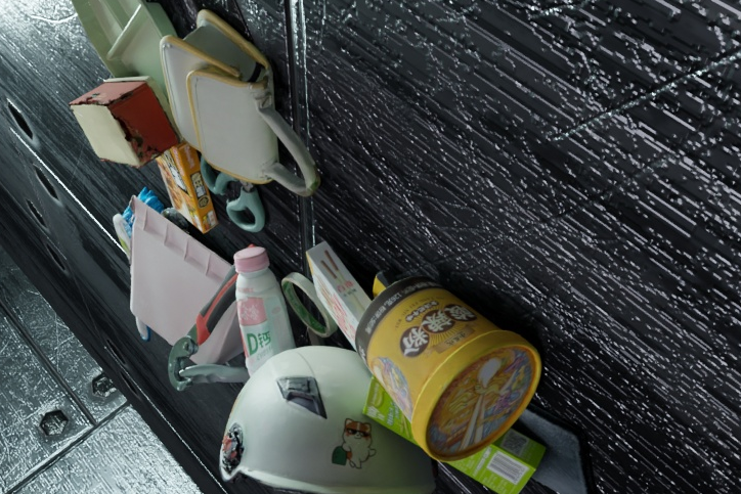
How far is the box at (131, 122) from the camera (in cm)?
109.1
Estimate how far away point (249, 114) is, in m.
0.862
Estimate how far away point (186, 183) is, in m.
1.176
